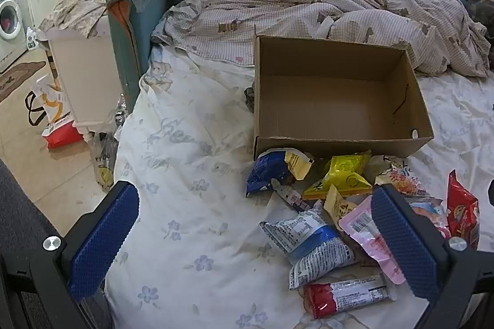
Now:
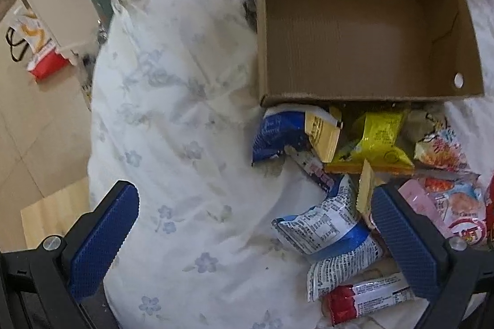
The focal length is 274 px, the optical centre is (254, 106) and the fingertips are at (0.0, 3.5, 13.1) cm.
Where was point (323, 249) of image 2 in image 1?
[300, 244]
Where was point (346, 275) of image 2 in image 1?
[321, 265]
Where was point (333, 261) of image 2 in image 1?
[309, 254]
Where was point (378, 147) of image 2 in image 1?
[341, 173]
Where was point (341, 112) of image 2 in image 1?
[315, 159]
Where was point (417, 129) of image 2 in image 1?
[378, 170]
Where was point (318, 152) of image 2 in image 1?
[295, 176]
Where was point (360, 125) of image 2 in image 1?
[328, 165]
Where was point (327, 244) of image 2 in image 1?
[303, 239]
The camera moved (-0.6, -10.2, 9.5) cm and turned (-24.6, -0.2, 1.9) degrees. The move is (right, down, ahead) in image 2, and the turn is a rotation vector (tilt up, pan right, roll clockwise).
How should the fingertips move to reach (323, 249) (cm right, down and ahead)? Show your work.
Match in image 1: (300, 244)
Lens distortion: large, but it mostly cancels out here
Corrected for the turn = (300, 244) rotated by (24.6, 0.2, -1.9) degrees = (298, 115)
Shift in y = 115 - 249 = -134 px
Pixels from centre = 115 - 106 = 9 px
Depth = (focal length * move down - pixels from centre * move ahead) / shift = (274 * (-10.2) - 9 * 9.5) / (-134) = (-2794.8 - 85.5) / (-134) = -2880.3 / (-134) = 21.5 cm
Right of the camera: about 6.1 cm
Down from the camera: about 12.7 cm
Offset = (right, down, depth) - fingertips = (6.1, 12.7, 21.5) - (0.0, 3.5, 13.1) = (6.1, 9.2, 8.4) cm
Between the fingers? no
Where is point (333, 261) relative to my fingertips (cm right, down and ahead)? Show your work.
Match in image 1: (309, 254)
Lens distortion: large, but it mostly cancels out here
Corrected for the turn = (309, 254) rotated by (24.6, 0.2, -1.9) degrees = (306, 123)
Shift in y = 123 - 261 = -138 px
Pixels from centre = 123 - 106 = 17 px
Depth = (focal length * move down - pixels from centre * move ahead) / shift = (274 * (-10.2) - 17 * 9.5) / (-138) = (-2794.8 - 161.5) / (-138) = -2956.3 / (-138) = 21.4 cm
Right of the camera: about 7.2 cm
Down from the camera: about 14.2 cm
Offset = (right, down, depth) - fingertips = (7.2, 14.2, 21.4) - (0.0, 3.5, 13.1) = (7.2, 10.7, 8.3) cm
Between the fingers? no
